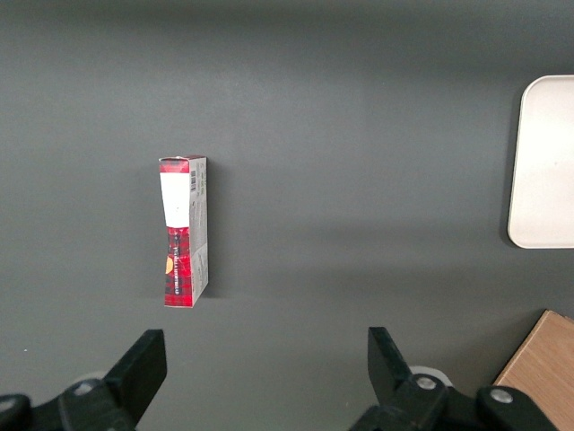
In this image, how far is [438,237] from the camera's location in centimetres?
55.7

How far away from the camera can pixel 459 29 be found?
50.0 centimetres

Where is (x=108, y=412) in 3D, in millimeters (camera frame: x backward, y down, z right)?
(-86, 48, -45)

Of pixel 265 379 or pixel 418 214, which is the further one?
pixel 265 379

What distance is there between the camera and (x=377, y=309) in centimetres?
57.6

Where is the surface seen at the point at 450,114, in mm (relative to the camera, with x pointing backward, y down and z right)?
(-522, -159, 243)

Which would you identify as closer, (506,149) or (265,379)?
(506,149)

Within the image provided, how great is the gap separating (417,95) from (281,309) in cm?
39.5

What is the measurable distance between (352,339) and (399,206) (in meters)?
0.238

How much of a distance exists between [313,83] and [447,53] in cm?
20.1

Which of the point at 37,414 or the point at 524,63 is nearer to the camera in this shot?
the point at 37,414

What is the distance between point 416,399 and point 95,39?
0.598 m

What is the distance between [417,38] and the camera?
502 mm

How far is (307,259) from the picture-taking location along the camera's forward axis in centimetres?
56.1

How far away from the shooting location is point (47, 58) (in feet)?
1.641

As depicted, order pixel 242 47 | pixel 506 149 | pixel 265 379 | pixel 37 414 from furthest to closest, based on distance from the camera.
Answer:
pixel 265 379, pixel 506 149, pixel 242 47, pixel 37 414

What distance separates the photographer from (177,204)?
442 mm

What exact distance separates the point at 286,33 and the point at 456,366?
610 millimetres

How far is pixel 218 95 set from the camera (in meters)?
0.514

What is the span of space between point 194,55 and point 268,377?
529mm

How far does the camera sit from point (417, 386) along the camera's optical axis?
0.096m

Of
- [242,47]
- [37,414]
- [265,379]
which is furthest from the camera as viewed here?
[265,379]

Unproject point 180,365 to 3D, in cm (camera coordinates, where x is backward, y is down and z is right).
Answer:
(-59.5, 24.9, -18.7)
